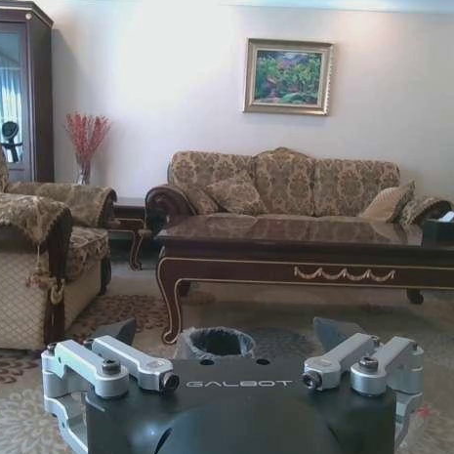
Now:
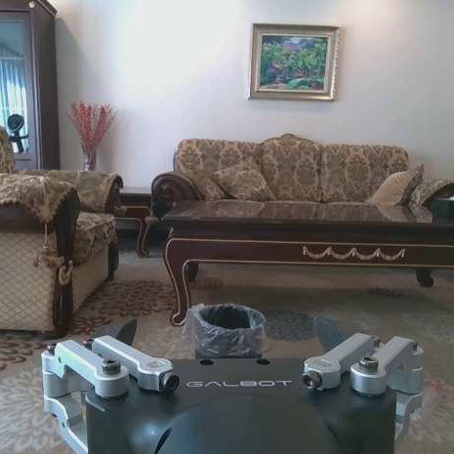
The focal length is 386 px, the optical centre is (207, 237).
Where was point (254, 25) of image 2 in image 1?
[249, 40]
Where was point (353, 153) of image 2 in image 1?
[346, 168]
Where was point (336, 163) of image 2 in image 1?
[329, 178]
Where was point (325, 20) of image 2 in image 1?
[319, 36]
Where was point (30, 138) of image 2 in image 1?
[24, 146]
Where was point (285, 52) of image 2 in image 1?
[280, 67]
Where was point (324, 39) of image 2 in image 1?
[318, 55]
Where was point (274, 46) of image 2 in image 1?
[269, 61]
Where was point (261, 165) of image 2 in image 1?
[254, 178]
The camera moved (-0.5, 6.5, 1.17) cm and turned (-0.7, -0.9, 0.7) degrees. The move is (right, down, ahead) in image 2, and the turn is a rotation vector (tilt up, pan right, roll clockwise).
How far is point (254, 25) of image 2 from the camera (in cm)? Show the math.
In image 1: (249, 40)
Lens distortion: small
Corrected for the turn = (249, 40) rotated by (0.7, 0.9, -0.7) degrees = (253, 33)
Disparity in y = 33 - 25 = 8 px, too small to triangulate
Depth by eye: about 346.4 cm
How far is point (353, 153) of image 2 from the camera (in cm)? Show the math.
In image 1: (346, 168)
Lens distortion: small
Corrected for the turn = (346, 168) rotated by (0.7, 0.9, -0.7) degrees = (352, 161)
Disparity in y = 161 - 153 = 8 px, too small to triangulate
Depth by eye: about 337.2 cm
